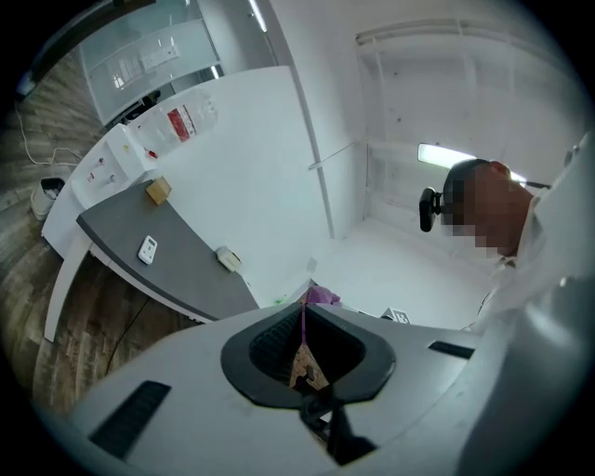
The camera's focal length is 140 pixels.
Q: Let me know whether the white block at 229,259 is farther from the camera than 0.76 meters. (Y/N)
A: Y.
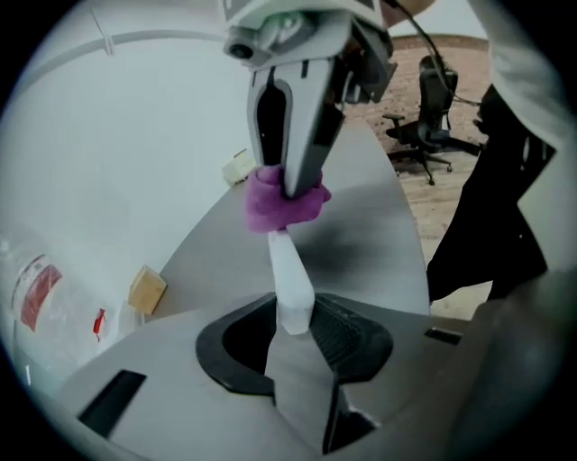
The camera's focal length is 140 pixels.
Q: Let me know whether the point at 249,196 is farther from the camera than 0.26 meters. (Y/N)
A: N.
